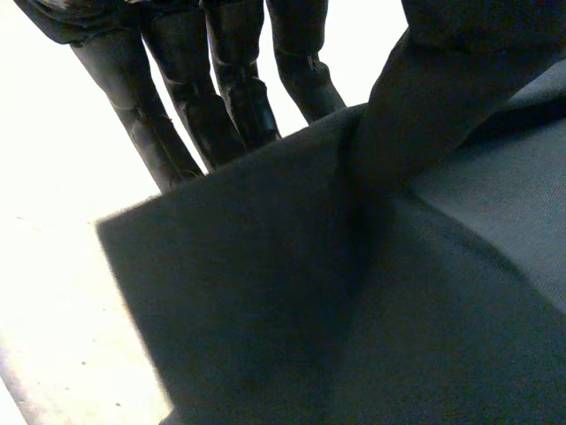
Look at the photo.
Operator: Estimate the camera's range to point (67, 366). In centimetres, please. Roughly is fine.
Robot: 58 cm
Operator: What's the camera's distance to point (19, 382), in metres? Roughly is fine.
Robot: 0.57 m
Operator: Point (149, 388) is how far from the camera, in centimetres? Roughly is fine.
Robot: 59 cm
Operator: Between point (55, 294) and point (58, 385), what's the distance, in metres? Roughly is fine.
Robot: 0.15 m
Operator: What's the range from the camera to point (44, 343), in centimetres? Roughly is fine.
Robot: 58 cm
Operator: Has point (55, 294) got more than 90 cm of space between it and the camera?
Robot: No
